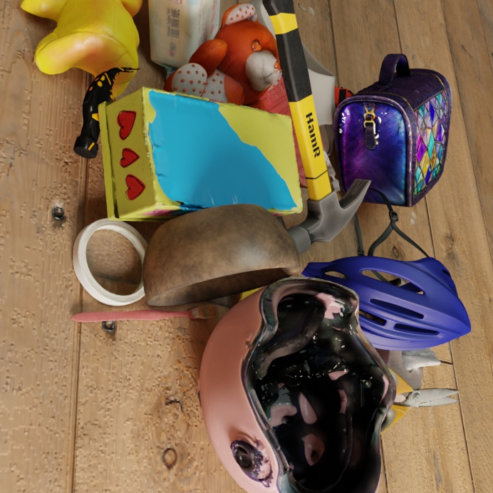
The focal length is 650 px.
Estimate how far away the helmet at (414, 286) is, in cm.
91.5
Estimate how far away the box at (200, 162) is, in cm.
69.5
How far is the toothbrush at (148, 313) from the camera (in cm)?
69.3
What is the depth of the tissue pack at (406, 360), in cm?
100.2
